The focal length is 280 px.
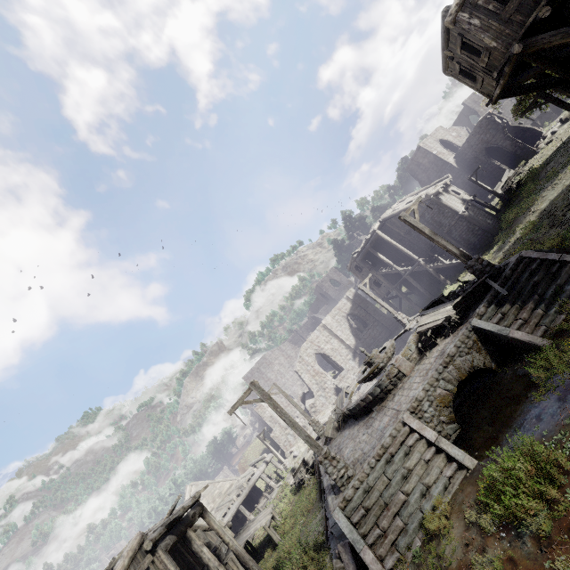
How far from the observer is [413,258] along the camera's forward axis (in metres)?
28.6

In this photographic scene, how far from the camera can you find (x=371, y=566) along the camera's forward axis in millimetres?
7473

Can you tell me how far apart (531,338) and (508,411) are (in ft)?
8.32

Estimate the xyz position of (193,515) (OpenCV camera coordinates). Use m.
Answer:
(-4.35, 10.97, 13.59)

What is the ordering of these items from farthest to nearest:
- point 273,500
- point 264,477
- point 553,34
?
point 264,477, point 273,500, point 553,34

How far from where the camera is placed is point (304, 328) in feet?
219

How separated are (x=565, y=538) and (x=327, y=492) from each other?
292 inches

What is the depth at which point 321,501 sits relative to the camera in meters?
15.5

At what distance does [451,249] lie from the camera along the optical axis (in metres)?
12.5

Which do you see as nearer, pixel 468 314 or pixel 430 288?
pixel 468 314

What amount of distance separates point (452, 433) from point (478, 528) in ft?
11.3

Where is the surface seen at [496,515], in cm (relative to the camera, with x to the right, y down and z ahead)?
(441, 480, 594)

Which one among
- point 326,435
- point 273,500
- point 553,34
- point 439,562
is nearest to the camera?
point 439,562

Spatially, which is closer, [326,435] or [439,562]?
[439,562]

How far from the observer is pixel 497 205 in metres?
30.2

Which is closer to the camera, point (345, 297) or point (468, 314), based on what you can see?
point (468, 314)

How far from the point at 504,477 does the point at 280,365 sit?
50.8m

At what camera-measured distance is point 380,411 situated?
12.4 metres

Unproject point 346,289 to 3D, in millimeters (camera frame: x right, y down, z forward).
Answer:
(13968, 904, 64312)

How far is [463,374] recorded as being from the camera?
9945 mm

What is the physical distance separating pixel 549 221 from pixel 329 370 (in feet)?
111

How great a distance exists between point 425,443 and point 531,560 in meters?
3.90

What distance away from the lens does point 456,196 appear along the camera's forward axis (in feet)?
90.7
